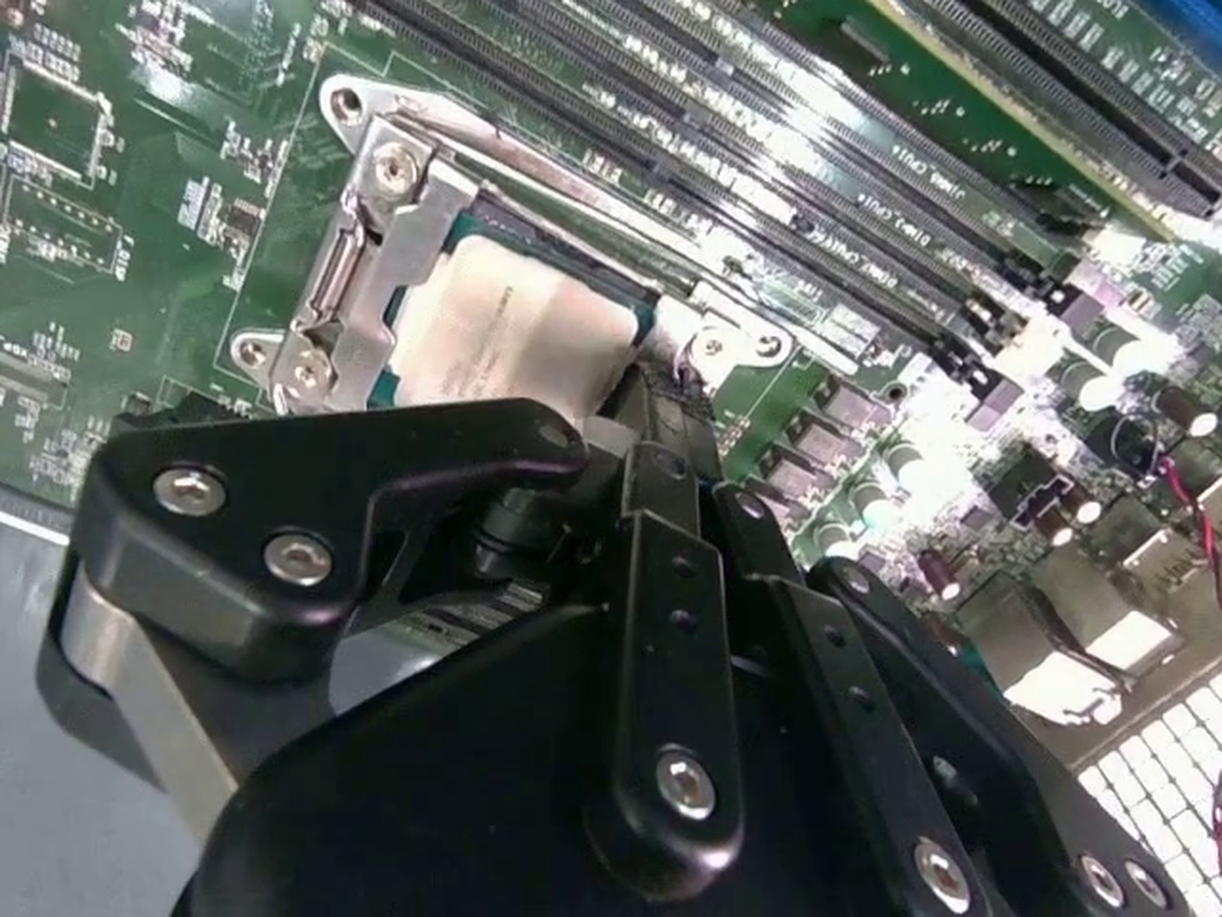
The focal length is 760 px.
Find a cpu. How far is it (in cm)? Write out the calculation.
Position in the image: (512, 344)
Edge pixels: (400, 314), (637, 347)
Size in pixels = √((637 − 400)² + (347 − 314)²) = 239 px
Actual size ≈ 4.8 cm
Depth = focal length × actual size / size in pixels = 760 × 4.8 / 239 = 15.3 cm
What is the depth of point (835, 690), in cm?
8.3
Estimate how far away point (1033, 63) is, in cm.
12.6
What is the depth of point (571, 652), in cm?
8.0
